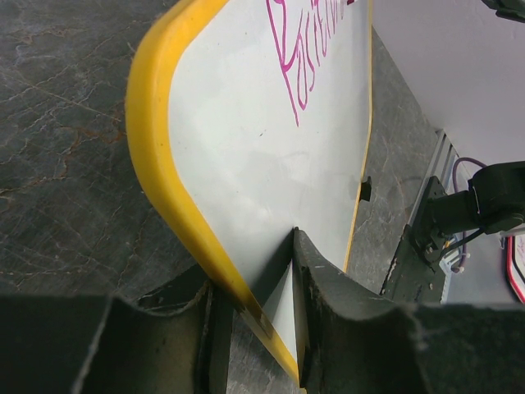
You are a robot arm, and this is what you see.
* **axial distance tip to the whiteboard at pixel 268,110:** 0.010 m.
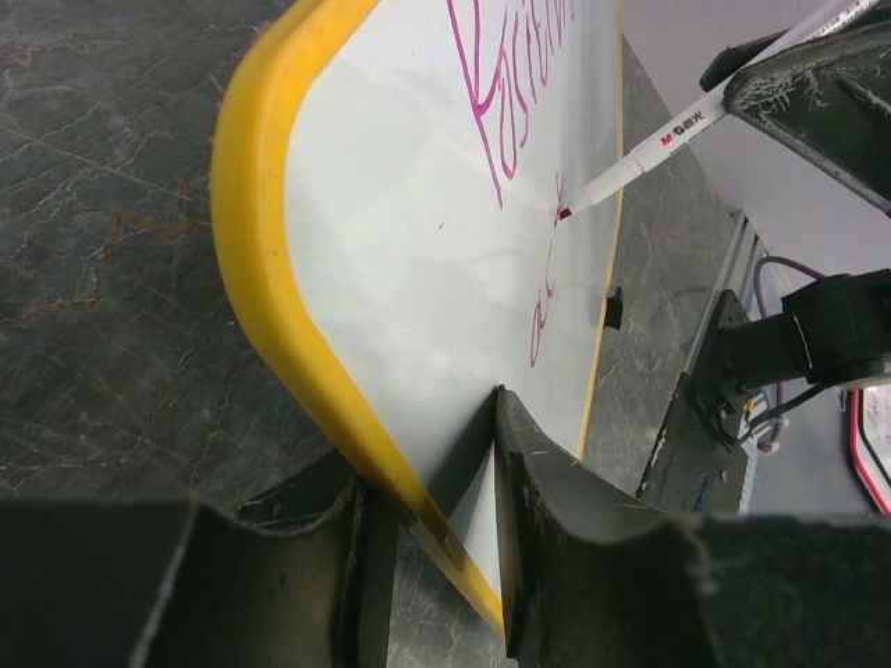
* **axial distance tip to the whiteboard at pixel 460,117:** 0.021 m.
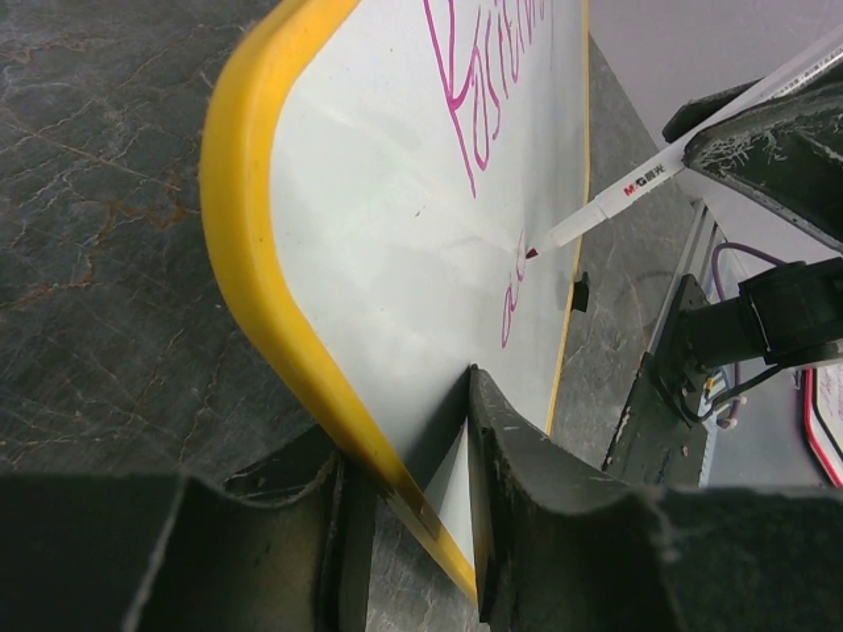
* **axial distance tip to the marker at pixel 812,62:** 0.083 m.
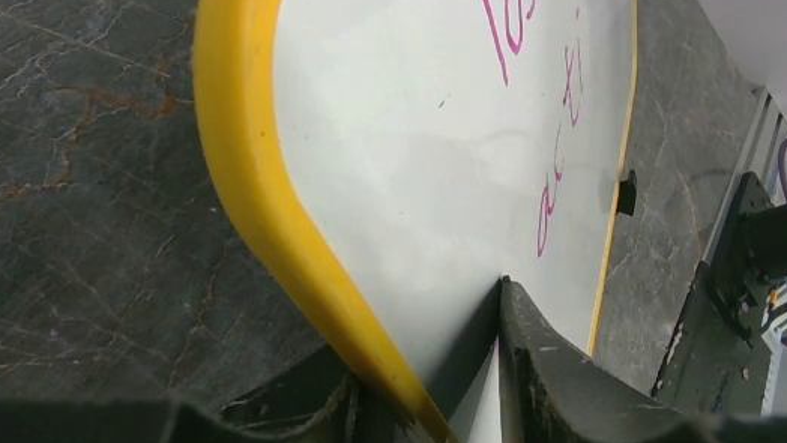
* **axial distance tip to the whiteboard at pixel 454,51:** 0.011 m.
